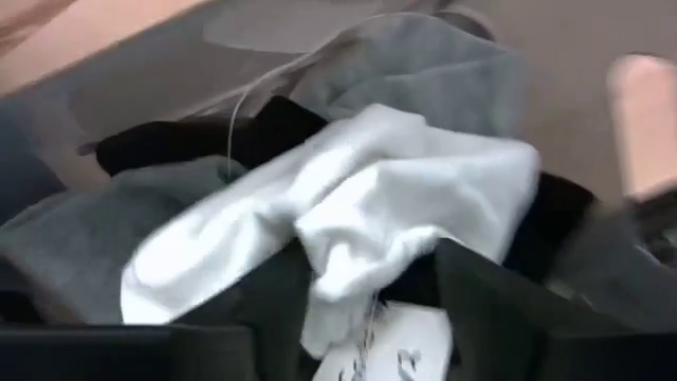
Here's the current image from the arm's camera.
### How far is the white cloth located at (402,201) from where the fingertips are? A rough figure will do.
The gap from the gripper tips to the white cloth located at (402,201) is around 20 millimetres.

